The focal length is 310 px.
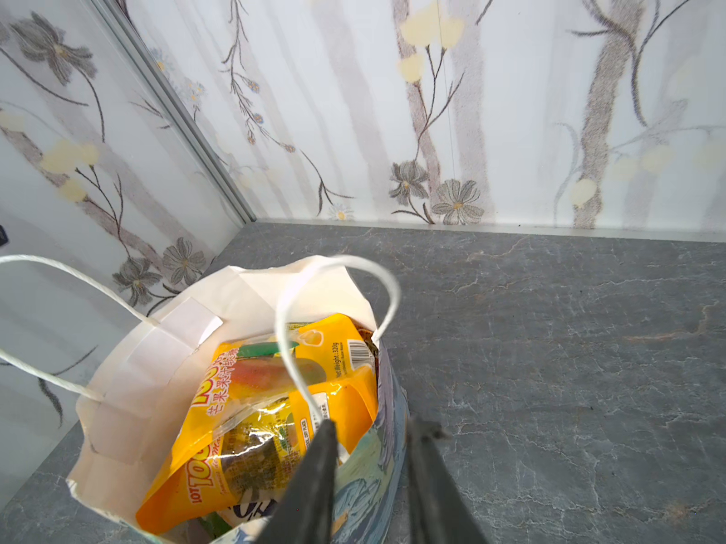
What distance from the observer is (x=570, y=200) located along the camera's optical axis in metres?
0.513

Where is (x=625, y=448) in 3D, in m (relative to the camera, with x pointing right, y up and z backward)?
(0.273, -0.172, -0.320)

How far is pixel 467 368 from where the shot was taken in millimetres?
422

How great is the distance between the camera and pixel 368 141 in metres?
0.592

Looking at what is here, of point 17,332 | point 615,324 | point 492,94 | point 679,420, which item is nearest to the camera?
point 679,420

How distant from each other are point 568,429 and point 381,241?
16.43 inches

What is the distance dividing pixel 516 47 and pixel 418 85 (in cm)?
14.3

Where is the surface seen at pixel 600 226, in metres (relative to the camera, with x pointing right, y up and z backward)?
(0.409, 0.074, -0.520)

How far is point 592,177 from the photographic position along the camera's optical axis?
18.69 inches

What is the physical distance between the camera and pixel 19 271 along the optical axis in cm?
53.2

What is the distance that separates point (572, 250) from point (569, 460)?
296mm

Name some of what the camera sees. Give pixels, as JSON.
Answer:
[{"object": "white cord handle", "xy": [282, 328]}]

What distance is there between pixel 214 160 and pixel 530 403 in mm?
831

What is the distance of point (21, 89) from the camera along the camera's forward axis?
507 millimetres

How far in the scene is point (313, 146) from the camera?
2.129 feet

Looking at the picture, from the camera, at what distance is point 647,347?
0.371m

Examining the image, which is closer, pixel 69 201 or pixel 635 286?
pixel 635 286

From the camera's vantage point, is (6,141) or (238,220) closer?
(6,141)
